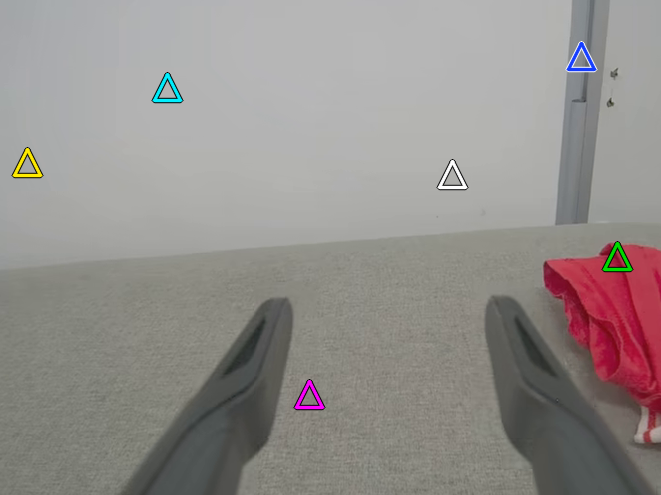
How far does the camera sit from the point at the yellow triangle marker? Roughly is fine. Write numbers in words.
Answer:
sixty-seven centimetres
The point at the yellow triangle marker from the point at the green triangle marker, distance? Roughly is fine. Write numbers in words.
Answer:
seventy-one centimetres
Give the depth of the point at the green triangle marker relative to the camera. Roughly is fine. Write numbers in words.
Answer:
thirty-one centimetres
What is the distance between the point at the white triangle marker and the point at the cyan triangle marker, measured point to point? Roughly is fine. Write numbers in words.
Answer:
thirty-nine centimetres
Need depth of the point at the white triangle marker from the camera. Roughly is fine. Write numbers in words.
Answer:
sixty-four centimetres
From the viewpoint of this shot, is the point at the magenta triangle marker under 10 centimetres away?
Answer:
no
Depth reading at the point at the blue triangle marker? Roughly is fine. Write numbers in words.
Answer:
fifty-eight centimetres
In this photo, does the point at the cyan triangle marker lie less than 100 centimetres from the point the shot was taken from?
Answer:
yes
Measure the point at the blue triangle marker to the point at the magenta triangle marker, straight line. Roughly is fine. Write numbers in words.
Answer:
fifty-six centimetres
